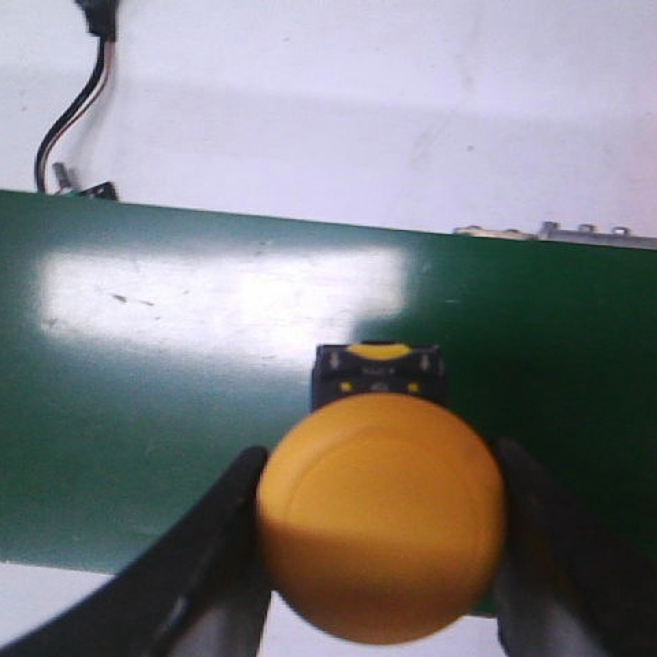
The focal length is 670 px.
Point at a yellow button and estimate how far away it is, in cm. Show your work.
Position in the image: (379, 522)
Edges: (258, 528), (504, 510)
Apparent span = sqrt((504 - 258)^2 + (528 - 510)^2) = 247 px
True span: about 3.5 cm
Distance from the camera = focal length * true span / apparent span = 670 * 3.5 / 247 = 9.5 cm
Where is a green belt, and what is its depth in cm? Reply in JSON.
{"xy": [148, 411], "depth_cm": 27.0}
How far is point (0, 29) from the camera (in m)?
0.351
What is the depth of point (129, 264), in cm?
27.2
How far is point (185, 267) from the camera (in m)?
0.271
